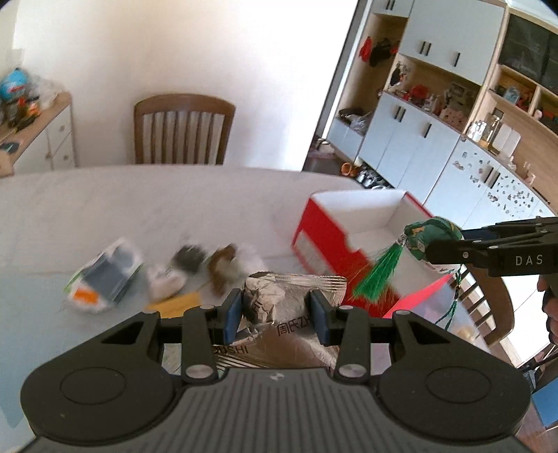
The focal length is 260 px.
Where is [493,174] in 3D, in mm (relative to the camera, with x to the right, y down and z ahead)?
(1595, -422, 1381)

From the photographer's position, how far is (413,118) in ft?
6.498

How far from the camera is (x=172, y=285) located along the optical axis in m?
0.315

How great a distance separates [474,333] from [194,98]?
124.7 centimetres

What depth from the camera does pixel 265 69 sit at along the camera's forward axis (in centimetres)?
107.4

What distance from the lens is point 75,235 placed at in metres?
0.344

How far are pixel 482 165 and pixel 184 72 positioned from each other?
80.05 inches

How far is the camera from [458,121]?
5.585 feet

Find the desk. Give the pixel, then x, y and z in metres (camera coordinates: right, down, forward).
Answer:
(105, 216), at (-0.306, -0.028, 0.395)

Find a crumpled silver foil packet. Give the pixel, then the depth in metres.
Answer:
[293,296], 0.133 metres

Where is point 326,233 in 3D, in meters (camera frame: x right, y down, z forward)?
(0.073, 0.002, 0.374)

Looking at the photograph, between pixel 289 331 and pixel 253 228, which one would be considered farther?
pixel 253 228

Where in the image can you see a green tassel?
[378,277]

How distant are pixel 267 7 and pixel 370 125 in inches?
76.36

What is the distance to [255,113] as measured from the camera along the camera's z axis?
1223mm

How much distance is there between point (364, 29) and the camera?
87.12 inches

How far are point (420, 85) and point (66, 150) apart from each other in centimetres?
298.0

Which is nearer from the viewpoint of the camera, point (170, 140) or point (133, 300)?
point (133, 300)

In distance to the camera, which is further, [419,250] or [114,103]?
[114,103]

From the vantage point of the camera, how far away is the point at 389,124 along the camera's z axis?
2247mm
